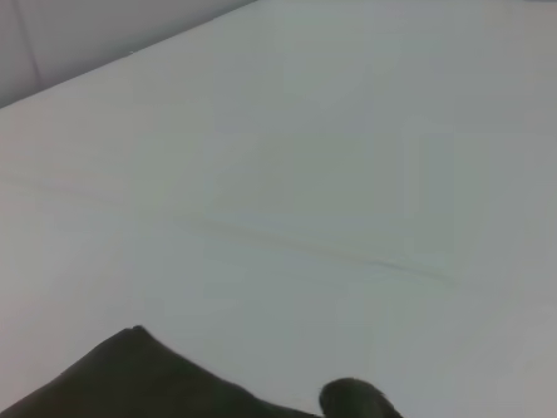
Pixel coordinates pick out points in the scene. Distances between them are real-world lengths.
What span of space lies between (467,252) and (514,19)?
51.4 cm

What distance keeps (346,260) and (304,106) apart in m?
0.295

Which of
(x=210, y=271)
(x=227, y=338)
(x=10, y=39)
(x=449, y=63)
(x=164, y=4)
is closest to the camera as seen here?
(x=227, y=338)

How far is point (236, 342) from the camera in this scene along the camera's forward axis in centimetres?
39.8

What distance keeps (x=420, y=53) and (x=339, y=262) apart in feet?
1.382

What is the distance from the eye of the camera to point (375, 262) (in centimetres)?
44.3

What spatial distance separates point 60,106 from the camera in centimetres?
84.8

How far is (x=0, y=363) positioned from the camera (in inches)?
16.50

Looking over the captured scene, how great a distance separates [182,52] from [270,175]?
0.446m

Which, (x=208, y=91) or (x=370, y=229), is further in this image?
(x=208, y=91)

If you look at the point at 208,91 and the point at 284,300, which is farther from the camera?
the point at 208,91

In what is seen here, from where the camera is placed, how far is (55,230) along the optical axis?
1.837ft

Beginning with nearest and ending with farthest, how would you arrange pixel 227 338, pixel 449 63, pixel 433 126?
pixel 227 338 < pixel 433 126 < pixel 449 63

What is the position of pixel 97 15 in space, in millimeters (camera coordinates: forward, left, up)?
(958, 226, 242)

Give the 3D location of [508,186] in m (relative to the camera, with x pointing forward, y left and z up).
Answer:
(0.500, -0.152, 0.015)

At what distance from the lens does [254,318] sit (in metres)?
0.414

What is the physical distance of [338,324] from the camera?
15.55 inches

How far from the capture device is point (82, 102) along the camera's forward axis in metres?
0.845

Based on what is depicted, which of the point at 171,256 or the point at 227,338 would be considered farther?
the point at 171,256

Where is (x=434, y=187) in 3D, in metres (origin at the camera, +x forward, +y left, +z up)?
(0.516, -0.107, 0.015)

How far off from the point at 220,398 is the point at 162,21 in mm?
808

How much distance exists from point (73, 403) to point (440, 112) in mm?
422

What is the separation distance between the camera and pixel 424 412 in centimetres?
32.6
